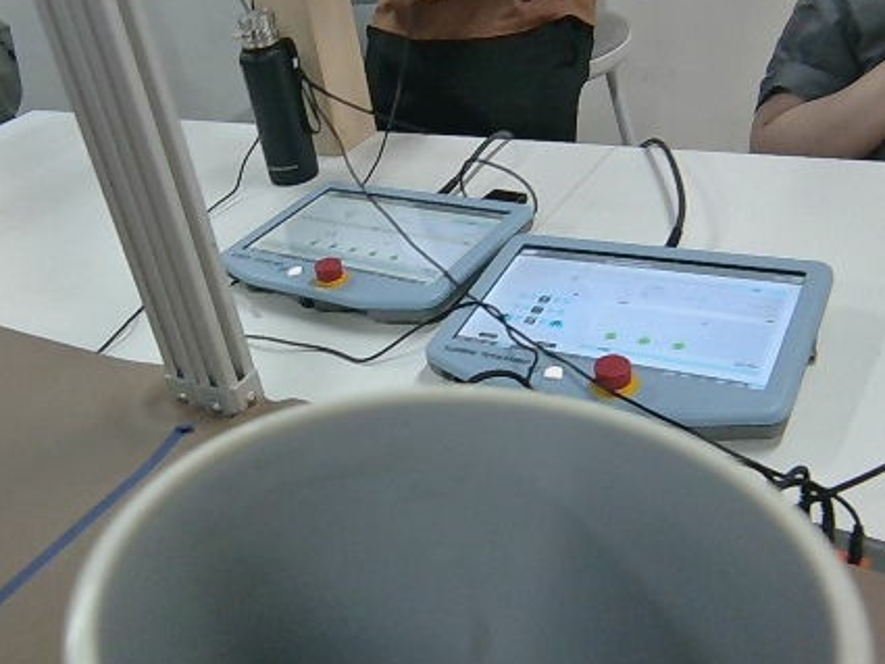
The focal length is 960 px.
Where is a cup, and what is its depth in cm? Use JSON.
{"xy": [450, 596], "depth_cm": 15.1}
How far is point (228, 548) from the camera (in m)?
0.128
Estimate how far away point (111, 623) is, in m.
0.102
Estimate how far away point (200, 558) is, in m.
0.124
